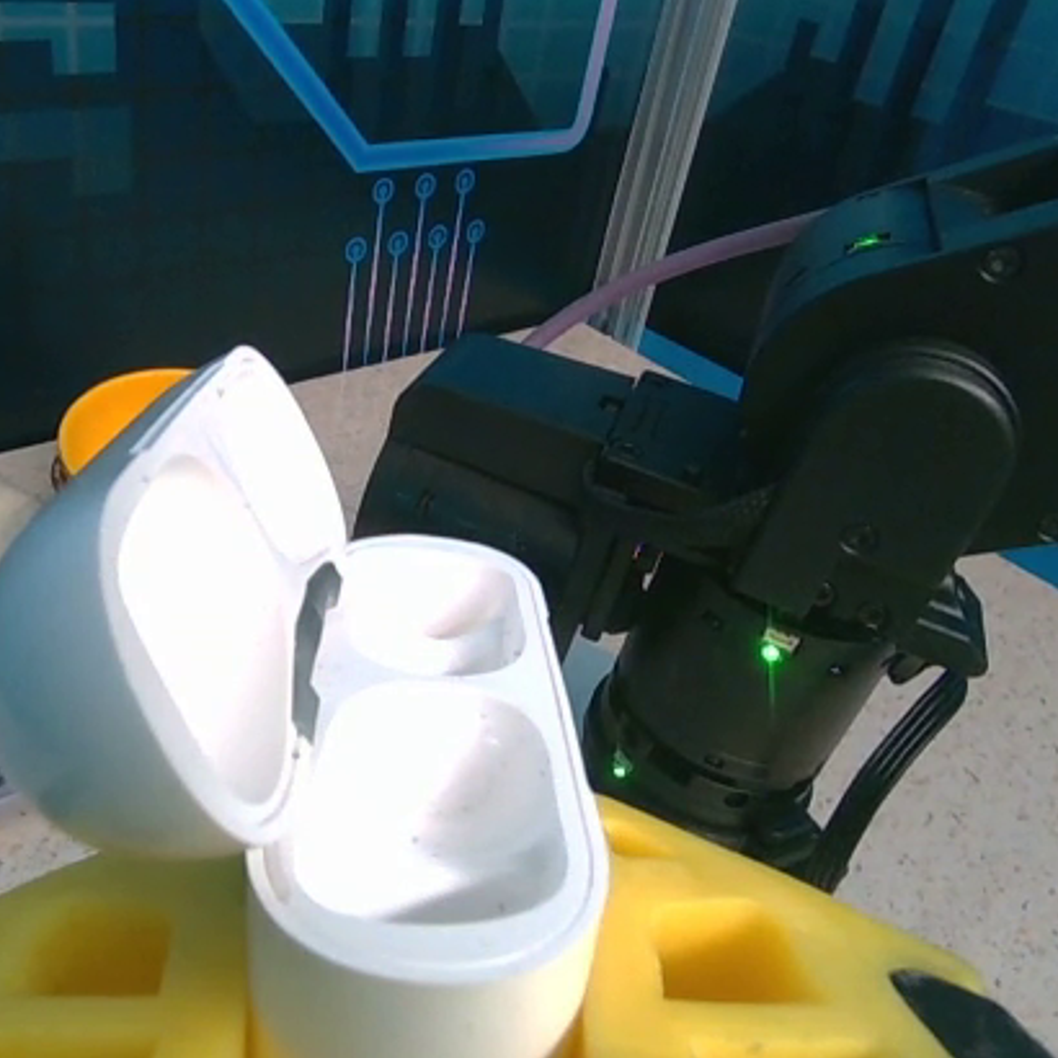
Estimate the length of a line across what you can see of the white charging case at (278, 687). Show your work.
Actual size ≈ 4.5 cm
Edges: (98, 458), (562, 1049)
Apparent size = √((562 - 98)² + (1049 - 458)²) = 751 px
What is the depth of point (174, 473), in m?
0.07
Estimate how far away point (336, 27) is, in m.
0.59
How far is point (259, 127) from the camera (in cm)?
59.0
